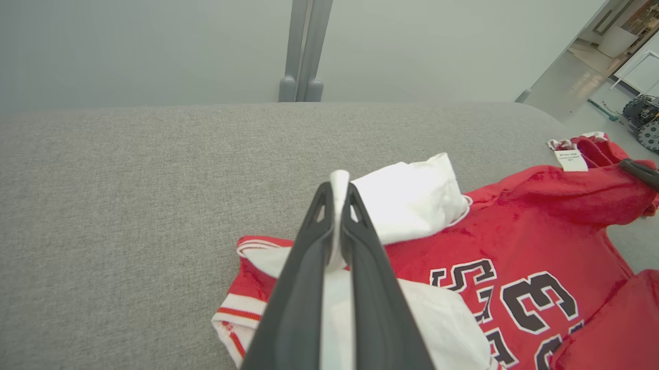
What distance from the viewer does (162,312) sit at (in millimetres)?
149

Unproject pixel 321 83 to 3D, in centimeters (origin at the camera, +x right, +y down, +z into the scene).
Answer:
(-1.8, -23.5, 63.1)

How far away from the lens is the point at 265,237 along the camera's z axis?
0.191 meters

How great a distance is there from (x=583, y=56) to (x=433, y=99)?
393.9 cm

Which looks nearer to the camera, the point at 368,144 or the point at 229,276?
the point at 229,276

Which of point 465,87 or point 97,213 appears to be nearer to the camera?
point 97,213

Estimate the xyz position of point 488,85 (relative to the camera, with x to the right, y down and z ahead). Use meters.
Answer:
(0.566, -0.324, 0.874)

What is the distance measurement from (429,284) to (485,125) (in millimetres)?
333

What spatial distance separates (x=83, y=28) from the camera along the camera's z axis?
0.396m

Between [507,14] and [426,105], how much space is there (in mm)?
513

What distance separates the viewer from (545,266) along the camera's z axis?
23.5cm

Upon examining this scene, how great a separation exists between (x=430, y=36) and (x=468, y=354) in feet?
2.291

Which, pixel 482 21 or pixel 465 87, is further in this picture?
pixel 465 87

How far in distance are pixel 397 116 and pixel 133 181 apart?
32.2 centimetres

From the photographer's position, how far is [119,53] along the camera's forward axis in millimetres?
444

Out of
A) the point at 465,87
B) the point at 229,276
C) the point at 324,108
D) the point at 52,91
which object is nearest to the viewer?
the point at 229,276

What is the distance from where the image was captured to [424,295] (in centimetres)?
17.5

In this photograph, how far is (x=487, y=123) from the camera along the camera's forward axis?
16.66 inches

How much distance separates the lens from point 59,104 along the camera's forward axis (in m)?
0.466

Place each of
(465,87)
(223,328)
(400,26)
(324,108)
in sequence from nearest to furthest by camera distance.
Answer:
(223,328) → (324,108) → (400,26) → (465,87)

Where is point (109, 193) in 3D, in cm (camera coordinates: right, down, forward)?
(-16.9, 1.4, 18.9)

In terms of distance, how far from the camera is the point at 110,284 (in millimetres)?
151

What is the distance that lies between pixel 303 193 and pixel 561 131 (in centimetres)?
57.1
